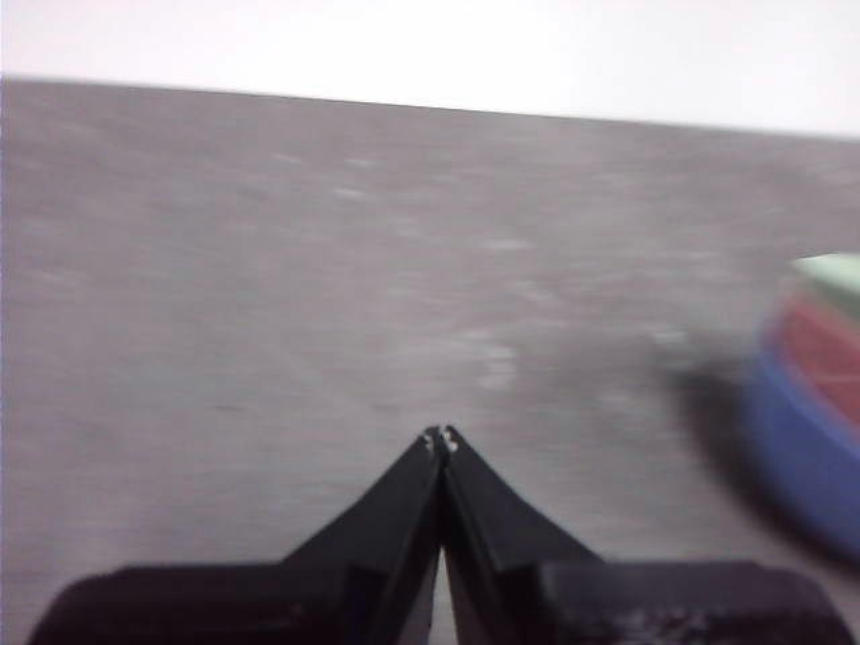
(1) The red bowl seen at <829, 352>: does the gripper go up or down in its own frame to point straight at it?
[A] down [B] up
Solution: A
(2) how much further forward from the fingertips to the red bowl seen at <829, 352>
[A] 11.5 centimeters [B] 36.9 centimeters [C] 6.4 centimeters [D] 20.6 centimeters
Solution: A
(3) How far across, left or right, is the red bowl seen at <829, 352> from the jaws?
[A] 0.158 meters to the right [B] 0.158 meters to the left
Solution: A
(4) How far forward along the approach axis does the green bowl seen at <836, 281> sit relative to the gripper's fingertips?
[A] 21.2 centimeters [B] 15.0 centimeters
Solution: B
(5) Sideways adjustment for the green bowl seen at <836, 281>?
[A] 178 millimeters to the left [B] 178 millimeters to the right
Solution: B
